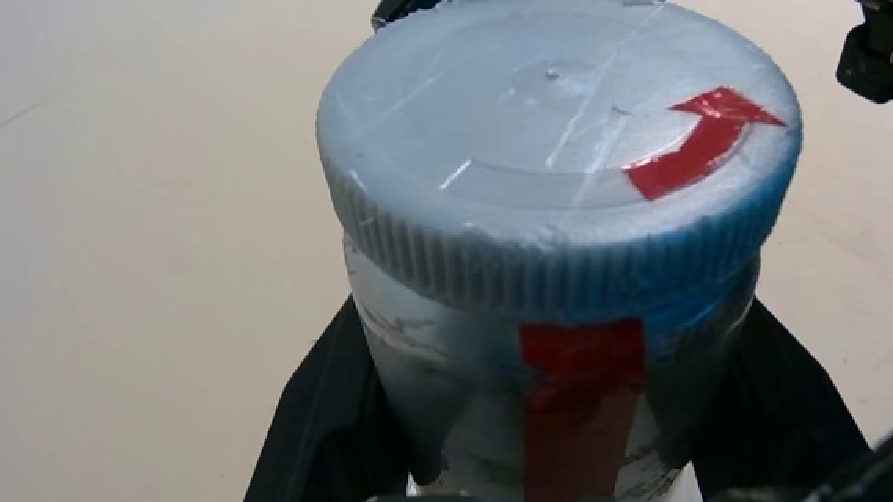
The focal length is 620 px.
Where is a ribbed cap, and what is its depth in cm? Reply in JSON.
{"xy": [545, 154], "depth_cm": 6.8}
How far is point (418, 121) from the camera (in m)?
0.073
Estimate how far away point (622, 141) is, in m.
0.069
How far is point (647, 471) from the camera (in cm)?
9.0
